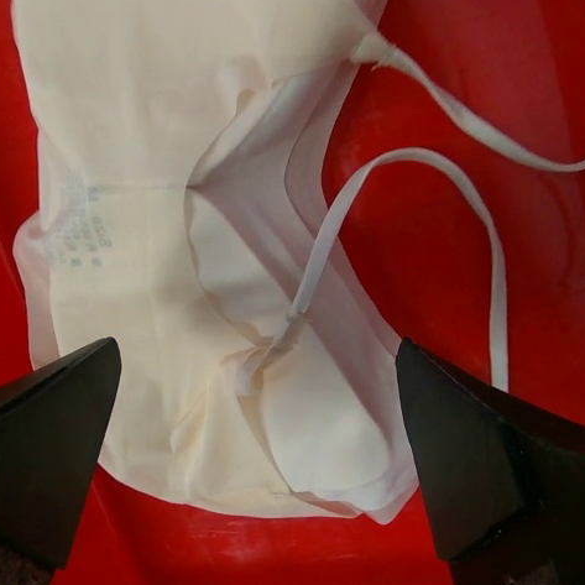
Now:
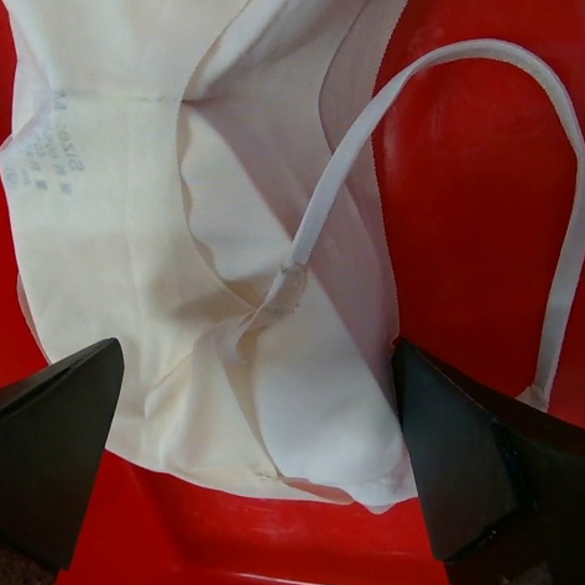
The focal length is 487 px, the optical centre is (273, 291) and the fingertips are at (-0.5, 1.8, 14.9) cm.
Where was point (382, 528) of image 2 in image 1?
[335, 539]
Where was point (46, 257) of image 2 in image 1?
[79, 321]
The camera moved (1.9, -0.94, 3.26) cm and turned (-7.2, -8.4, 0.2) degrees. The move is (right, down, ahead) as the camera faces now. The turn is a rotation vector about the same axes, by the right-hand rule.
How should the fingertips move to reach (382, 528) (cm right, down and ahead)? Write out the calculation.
In image 1: (335, 539)
Lens distortion: small
Corrected for the turn = (335, 539) rotated by (7.2, 8.4, -0.2) degrees = (405, 472)
Parallax in y = 472 − 528 = -56 px
Pixels from centre = 472 − 291 = 181 px
Depth = (focal length × move down − pixels from centre × move ahead) / parallax = (487 × (-0.94) − 181 × 3.26) / (-56) = (-457.78 − 590.06) / (-56) = -1047.84 / (-56) = 18.7 cm
Right of the camera = (x − centre x) × depth / focal length = (382 − 273) × 18.7 / 487 = 4.2 cm
Down from the camera = (y − centre y) × depth / focal length = (528 − 291) × 18.7 / 487 = 9.1 cm
From the fingertips = (right, down, depth) − fingertips = (4.2, 9.1, 18.7) − (-0.5, 1.8, 14.9) = (4.7, 7.3, 3.8) cm
Would closing now pinch that exact spot? no
